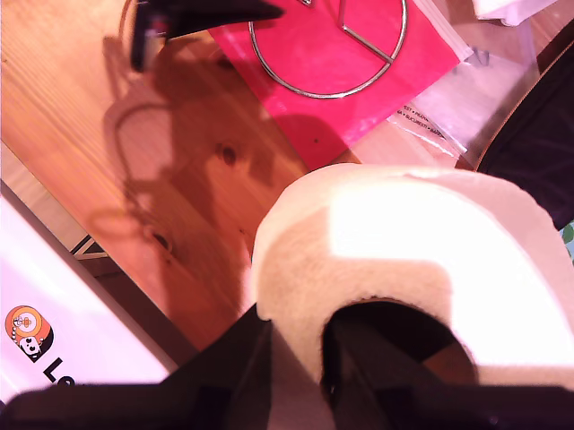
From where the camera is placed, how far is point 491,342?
8.9cm

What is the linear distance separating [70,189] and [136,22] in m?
0.176

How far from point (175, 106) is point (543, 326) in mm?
337

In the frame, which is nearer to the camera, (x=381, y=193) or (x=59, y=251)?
(x=381, y=193)

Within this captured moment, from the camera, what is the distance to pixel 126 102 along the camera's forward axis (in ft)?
1.181

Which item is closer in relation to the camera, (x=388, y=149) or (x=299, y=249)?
(x=299, y=249)

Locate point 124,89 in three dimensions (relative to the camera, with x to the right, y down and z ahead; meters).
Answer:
(-0.149, -0.113, 0.360)

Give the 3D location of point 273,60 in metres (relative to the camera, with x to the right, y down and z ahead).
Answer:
(-0.017, -0.137, 0.355)

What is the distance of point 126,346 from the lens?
35.8cm

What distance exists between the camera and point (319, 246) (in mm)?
93

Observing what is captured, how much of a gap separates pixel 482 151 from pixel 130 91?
305 mm

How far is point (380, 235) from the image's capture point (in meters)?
0.090

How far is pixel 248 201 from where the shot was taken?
362 millimetres

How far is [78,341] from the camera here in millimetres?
356

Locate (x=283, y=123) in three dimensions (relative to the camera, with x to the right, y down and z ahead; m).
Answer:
(-0.008, -0.083, 0.357)

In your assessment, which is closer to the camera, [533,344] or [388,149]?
[533,344]

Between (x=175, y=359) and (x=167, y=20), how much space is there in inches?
10.97

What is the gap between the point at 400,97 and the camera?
352 millimetres

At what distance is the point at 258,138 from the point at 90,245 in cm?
17.9

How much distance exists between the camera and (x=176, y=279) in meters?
0.366

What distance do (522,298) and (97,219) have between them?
0.356m
